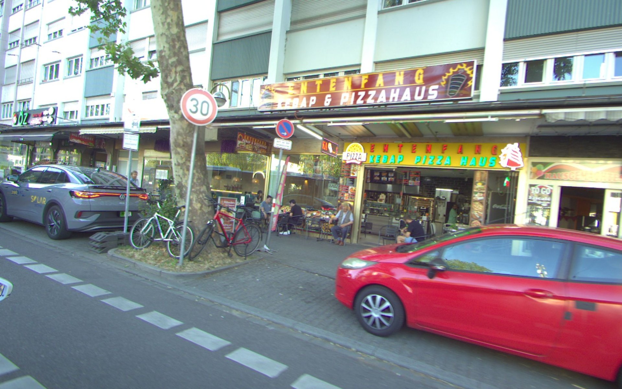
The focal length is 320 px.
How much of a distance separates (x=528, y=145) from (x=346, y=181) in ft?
16.6

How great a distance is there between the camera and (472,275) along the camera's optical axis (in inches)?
133

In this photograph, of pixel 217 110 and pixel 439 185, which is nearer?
pixel 217 110

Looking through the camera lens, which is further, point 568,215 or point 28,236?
point 568,215

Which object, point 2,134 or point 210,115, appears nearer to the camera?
point 210,115

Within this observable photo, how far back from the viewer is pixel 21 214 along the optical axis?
300 inches

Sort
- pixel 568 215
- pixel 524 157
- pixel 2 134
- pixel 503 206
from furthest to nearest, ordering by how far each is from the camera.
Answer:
1. pixel 2 134
2. pixel 568 215
3. pixel 503 206
4. pixel 524 157

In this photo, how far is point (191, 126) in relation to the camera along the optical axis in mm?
5379

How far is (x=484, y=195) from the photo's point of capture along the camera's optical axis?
8.54 meters

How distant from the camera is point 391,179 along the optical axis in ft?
43.1

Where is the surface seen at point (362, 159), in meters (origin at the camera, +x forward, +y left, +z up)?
(10.13, -1.59, 1.35)

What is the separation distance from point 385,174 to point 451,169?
426cm

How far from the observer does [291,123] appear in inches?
286

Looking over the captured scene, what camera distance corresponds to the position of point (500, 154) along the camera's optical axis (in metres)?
8.28

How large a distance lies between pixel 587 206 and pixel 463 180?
4.85 meters

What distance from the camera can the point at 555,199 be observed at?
7.71 meters

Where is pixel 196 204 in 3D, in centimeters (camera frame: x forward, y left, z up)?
(614, 222, -2)

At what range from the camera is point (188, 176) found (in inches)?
230

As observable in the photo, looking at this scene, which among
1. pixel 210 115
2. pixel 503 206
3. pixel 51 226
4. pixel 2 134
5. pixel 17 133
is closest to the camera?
pixel 210 115

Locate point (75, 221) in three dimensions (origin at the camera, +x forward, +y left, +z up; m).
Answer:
(6.71, 4.97, -0.37)

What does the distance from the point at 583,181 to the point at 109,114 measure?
2087 cm

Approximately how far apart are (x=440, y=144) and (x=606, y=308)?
673cm

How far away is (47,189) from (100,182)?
119 centimetres
